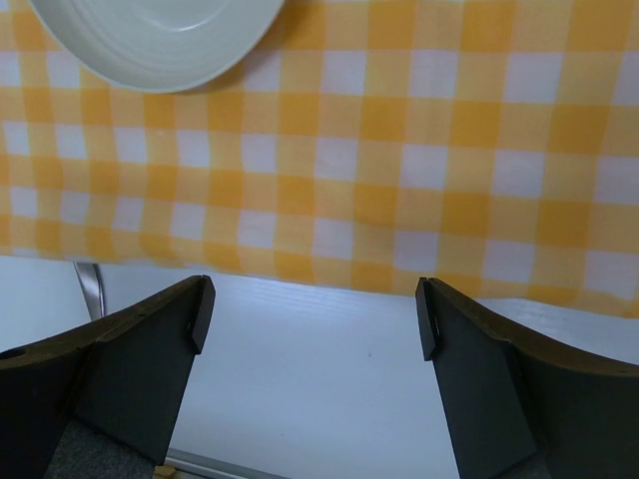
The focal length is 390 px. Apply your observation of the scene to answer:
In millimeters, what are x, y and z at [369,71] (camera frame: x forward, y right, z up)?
(227, 24, 96)

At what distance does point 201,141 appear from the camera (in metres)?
0.265

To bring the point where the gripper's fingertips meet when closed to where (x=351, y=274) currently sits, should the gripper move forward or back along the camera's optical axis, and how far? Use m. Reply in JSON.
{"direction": "forward", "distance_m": 0.101}

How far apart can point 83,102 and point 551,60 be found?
30.6 cm

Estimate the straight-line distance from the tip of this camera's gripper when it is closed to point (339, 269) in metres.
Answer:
0.103

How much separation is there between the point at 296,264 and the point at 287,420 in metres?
0.149

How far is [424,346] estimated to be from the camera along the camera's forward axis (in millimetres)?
143

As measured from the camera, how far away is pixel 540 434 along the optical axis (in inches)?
2.62

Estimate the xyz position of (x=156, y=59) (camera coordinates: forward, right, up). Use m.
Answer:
(0.258, -0.115, 0.118)

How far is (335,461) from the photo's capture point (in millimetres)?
321

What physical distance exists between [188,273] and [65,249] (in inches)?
3.80

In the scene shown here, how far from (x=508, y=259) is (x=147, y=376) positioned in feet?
0.636

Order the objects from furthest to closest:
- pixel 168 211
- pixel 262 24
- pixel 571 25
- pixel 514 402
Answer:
pixel 168 211
pixel 262 24
pixel 571 25
pixel 514 402

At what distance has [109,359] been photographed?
8.6 centimetres

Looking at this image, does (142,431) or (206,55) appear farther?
(206,55)

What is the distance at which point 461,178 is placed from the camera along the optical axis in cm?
22.7

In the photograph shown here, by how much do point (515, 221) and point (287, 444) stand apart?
0.841ft

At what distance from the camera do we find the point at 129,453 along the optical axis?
94 millimetres

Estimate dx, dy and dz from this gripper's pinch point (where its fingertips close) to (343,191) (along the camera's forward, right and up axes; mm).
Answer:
(94, 15, 47)

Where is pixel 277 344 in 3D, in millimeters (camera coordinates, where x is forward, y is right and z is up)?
(304, -40, -84)

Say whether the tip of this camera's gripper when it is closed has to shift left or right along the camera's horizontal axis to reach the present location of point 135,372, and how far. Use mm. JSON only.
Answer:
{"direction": "left", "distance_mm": 42}

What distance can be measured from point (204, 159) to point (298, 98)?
0.078 m

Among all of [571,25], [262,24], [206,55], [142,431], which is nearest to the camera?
[142,431]

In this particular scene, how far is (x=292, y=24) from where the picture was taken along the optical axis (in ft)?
0.761

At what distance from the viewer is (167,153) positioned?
27.4cm

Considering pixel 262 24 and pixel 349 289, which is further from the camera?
pixel 349 289

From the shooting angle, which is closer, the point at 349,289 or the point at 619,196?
the point at 619,196
